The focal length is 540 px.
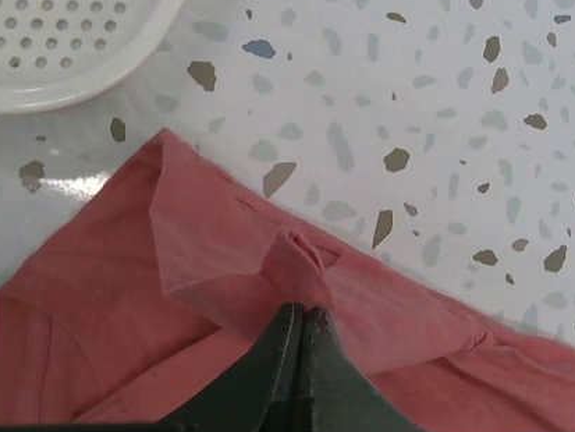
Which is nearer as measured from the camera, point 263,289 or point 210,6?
point 263,289

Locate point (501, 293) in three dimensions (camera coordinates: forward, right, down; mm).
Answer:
(358, 146, 53)

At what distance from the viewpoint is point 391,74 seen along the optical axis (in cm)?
35.3

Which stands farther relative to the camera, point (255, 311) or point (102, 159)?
point (102, 159)

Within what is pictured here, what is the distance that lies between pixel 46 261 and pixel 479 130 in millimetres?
280

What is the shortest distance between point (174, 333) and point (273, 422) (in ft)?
0.764

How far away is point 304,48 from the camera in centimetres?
34.0

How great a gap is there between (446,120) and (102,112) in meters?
0.214

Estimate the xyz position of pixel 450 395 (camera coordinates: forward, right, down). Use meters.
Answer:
(0.329, 0.102, 0.112)

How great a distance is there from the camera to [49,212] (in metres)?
0.298

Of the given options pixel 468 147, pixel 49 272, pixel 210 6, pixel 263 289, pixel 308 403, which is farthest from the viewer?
pixel 468 147

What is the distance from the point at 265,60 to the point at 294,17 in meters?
0.035

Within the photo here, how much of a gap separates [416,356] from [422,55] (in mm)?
197

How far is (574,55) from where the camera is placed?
390mm

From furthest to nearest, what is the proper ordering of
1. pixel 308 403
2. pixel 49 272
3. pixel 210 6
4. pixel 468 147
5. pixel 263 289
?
pixel 468 147 → pixel 210 6 → pixel 49 272 → pixel 263 289 → pixel 308 403

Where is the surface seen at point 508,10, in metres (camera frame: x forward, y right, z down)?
(0.379, 0.159, -0.148)

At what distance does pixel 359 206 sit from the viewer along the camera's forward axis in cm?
34.0

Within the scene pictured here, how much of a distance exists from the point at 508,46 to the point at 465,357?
220 mm

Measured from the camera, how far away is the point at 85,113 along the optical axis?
307mm

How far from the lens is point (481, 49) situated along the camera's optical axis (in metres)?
0.371

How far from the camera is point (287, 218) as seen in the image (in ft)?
1.042

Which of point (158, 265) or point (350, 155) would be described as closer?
point (158, 265)

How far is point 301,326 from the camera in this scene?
124 millimetres
